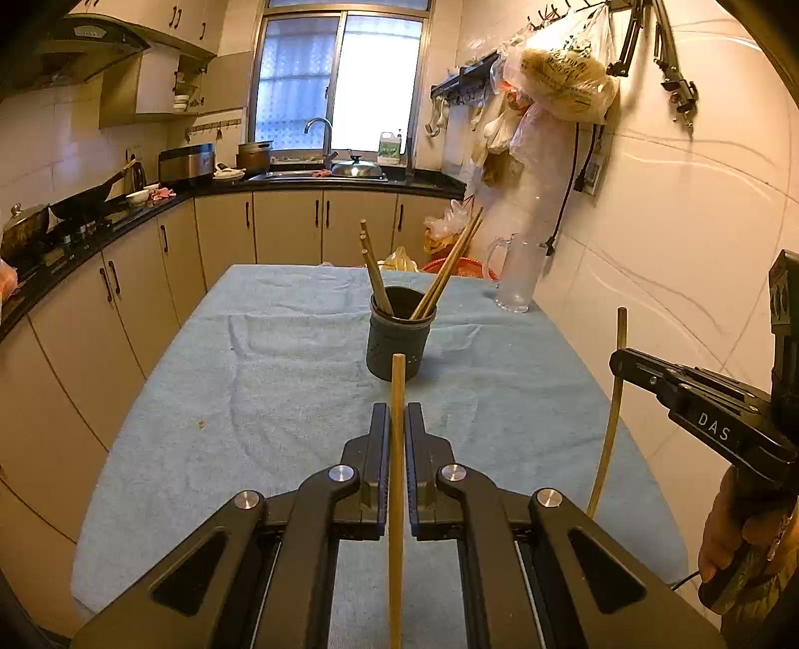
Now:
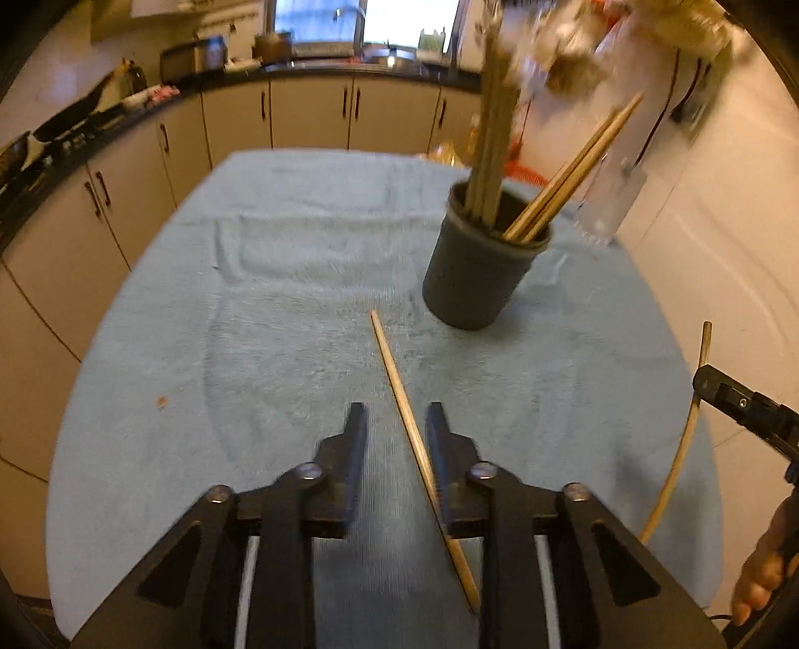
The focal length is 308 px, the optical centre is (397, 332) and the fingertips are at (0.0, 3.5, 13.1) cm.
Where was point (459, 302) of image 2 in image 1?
[385, 364]
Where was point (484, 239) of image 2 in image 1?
[392, 323]
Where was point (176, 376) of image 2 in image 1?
[210, 410]
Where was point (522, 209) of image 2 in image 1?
[421, 299]
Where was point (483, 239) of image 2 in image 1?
[392, 323]
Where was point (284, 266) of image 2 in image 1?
[277, 348]
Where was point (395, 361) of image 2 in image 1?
[348, 400]
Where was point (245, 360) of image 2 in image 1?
[256, 402]
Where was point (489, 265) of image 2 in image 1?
[400, 339]
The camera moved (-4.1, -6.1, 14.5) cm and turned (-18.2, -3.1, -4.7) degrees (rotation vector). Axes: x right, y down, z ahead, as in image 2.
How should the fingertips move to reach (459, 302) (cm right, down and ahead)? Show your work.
Match in image 1: (385, 364)
Lens distortion: small
Corrected for the turn = (385, 364) rotated by (18.2, 3.1, 4.7) degrees = (403, 265)
Disparity in x = 403 - 459 = -56 px
Pixels from centre = 403 - 397 = 6 px
Depth = (focal length * move right - pixels from centre * move ahead) / disparity = (308 * (-4.1) - 6 * 14.5) / (-56) = (-1262.8 - 87) / (-56) = -1349.8 / (-56) = 24.1 cm
Right of the camera = (x - centre x) * depth / focal length = (459 - 397) * 24.1 / 308 = 4.9 cm
Down from the camera = (y - centre y) * depth / focal length = (302 - 332) * 24.1 / 308 = -2.3 cm
Offset = (right, down, depth) - fingertips = (4.9, -2.3, 24.1) - (0.0, 3.5, 13.1) = (4.9, -5.8, 11.0) cm
Between the fingers? no
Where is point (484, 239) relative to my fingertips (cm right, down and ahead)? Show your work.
Match in image 1: (392, 323)
Lens distortion: too large to triangulate
Depth ≈ 18.9 cm
Right of the camera ≈ 5.7 cm
Down from the camera ≈ -6.1 cm
Offset = (right, down, depth) - fingertips = (5.7, -6.1, 18.9) - (0.0, 3.5, 13.1) = (5.7, -9.6, 5.8) cm
Between the fingers? no
